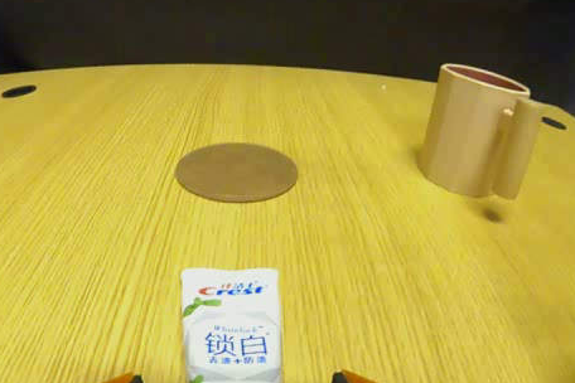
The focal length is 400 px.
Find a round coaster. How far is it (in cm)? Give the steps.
Pixel: (231, 171)
Endpoints: (175, 172), (296, 172)
Size in the image = 296 - 175 = 121 px
True size ≈ 9.1 cm
Depth = focal length · true size / size in the image = 400 · 9.1 / 121 = 30.1 cm
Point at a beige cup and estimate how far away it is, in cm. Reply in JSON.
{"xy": [483, 108], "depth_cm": 23.5}
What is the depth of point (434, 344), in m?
0.169
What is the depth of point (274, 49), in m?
0.570
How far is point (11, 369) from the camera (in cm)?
14.8
